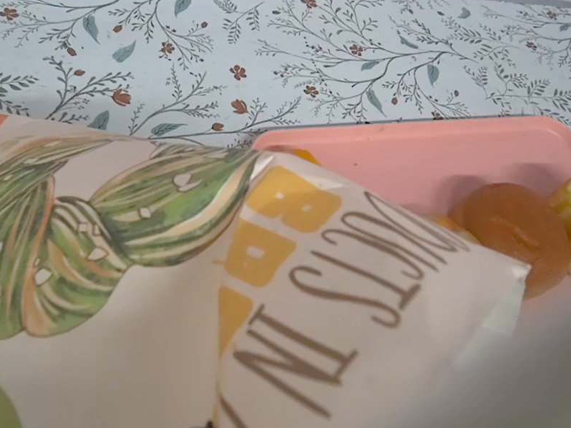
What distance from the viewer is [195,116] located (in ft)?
1.360

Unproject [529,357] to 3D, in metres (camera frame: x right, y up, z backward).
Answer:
(0.055, -0.030, -0.123)

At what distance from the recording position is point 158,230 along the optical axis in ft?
0.404

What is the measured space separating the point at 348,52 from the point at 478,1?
0.245 meters

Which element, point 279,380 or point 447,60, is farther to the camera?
point 447,60

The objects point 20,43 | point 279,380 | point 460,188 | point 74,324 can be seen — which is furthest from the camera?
point 460,188

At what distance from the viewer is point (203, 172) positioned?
0.135 m

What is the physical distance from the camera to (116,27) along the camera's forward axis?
0.429 m

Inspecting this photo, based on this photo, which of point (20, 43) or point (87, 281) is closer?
point (87, 281)

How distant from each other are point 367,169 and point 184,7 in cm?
23.5

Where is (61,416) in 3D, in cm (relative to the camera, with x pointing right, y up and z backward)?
(-4.9, -4.1, -10.2)

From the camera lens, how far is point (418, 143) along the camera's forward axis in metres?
0.490

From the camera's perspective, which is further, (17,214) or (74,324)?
(17,214)

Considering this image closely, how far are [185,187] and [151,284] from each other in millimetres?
28

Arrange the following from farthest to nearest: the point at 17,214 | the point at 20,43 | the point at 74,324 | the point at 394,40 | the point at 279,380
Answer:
the point at 394,40 > the point at 20,43 > the point at 17,214 > the point at 74,324 > the point at 279,380

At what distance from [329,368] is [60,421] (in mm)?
59

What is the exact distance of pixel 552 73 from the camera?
63.4 cm

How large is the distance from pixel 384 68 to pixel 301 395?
490mm

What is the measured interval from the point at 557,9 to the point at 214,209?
0.756 meters

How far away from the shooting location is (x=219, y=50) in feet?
1.509

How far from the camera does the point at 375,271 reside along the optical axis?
105mm

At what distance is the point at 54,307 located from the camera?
11.5 centimetres

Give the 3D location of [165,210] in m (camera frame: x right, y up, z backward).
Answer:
(-0.033, 0.001, -0.127)
